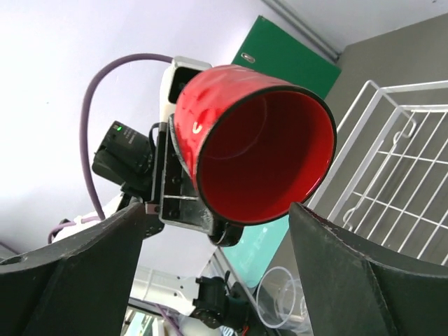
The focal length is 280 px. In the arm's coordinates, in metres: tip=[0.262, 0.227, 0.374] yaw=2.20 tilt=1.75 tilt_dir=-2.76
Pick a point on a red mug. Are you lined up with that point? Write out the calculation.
Red mug: pixel (255, 134)
Going straight down, the gripper lands at: (217, 207)
Gap right in the picture ≈ 0.022 m
Gap up in the picture ≈ 0.079 m
Picture right, in the arm's axes = (cos(yaw), sin(yaw)) = (cos(2.20), sin(2.20)) = (-0.589, 0.808)
Picture up, in the arm's axes = (-sin(yaw), cos(yaw)) = (-0.808, -0.589)
Move = gap right * picture right + gap up * picture up = 0.022 * (-0.589, 0.808) + 0.079 * (-0.808, -0.589) = (-0.077, -0.029) m
Target = tip + move = (0.262, 0.227) + (-0.077, -0.029) = (0.185, 0.198) m
Distance to move = sqrt((-0.077)^2 + (-0.029)^2) = 0.082 m
Lined up (within 0.02 m)? 0.082 >= 0.02, so no
